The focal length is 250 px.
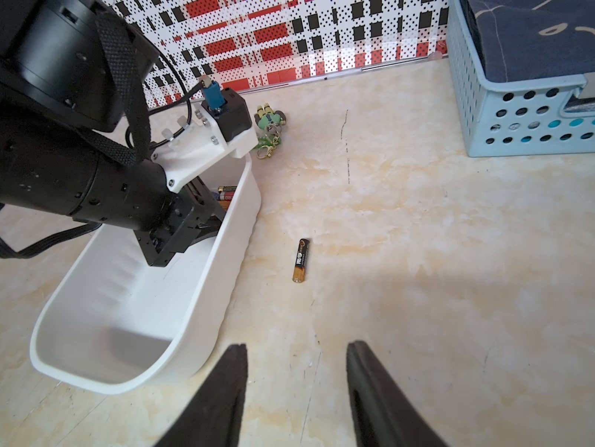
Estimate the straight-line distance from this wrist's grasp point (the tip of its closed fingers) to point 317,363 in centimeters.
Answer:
12.7

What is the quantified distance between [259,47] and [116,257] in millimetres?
449

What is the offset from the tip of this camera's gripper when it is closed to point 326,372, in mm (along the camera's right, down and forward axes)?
(24, 62, 106)

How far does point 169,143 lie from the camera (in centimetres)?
21.5

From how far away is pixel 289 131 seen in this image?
1.323 ft

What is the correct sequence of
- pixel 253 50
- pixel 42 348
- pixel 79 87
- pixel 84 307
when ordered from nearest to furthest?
pixel 79 87 → pixel 42 348 → pixel 84 307 → pixel 253 50

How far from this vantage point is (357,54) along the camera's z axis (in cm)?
48.6

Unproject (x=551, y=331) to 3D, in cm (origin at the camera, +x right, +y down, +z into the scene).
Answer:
(18.1, 7.2, 18.1)

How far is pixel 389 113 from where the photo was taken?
1.197ft

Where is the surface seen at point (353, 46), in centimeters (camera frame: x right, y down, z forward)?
(10.6, -31.6, 47.6)

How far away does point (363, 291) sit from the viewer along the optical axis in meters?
0.230

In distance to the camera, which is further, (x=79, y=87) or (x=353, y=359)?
(x=79, y=87)

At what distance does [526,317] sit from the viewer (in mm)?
189

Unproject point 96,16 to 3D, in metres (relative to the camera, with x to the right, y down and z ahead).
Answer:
(-0.104, -0.100, 0.126)

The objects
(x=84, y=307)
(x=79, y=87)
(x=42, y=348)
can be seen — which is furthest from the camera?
(x=84, y=307)

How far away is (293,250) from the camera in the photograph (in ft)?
0.898

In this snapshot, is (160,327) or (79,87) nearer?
(79,87)

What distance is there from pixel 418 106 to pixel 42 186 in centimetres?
40.9

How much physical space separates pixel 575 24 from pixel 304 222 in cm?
29.6

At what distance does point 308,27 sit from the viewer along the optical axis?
0.464 meters

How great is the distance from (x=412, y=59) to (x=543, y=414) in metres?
0.509

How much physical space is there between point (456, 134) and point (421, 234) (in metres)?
0.148

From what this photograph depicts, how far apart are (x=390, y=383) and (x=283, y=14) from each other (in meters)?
0.554

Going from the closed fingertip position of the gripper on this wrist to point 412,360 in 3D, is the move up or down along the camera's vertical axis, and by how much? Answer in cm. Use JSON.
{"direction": "down", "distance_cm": 4.7}

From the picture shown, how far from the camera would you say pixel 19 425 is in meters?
0.243

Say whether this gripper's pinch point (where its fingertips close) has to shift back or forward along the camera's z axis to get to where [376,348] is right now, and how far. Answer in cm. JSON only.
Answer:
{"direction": "forward", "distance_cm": 10.7}

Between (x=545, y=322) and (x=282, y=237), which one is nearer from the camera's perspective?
(x=545, y=322)
